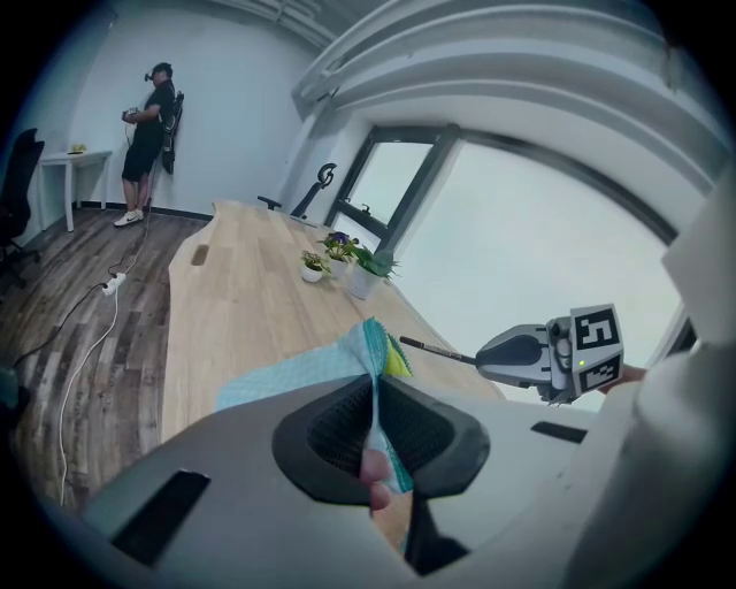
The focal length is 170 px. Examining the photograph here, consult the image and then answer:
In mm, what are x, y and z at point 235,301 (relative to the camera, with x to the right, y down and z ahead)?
(-262, 20, 284)

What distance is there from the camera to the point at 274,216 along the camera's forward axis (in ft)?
2.760

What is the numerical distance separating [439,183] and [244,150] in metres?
2.359

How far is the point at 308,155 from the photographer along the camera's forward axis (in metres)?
1.737

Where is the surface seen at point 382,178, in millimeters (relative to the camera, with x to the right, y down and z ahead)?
(99, -993, 1363)

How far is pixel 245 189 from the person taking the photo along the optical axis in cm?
182.1

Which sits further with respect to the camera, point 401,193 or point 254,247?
point 401,193

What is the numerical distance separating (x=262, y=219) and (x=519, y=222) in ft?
4.235

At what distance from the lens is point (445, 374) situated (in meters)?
0.414

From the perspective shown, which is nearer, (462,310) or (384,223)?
(462,310)

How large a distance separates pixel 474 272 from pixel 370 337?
944 millimetres

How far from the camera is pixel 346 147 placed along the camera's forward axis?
4.556ft

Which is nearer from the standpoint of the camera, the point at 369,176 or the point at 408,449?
the point at 408,449

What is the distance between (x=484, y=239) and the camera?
2.715 ft

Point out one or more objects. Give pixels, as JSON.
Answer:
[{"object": "pouch", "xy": [306, 371]}]

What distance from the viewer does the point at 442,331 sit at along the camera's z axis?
0.986 m

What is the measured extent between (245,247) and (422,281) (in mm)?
964

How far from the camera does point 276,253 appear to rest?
0.520 metres
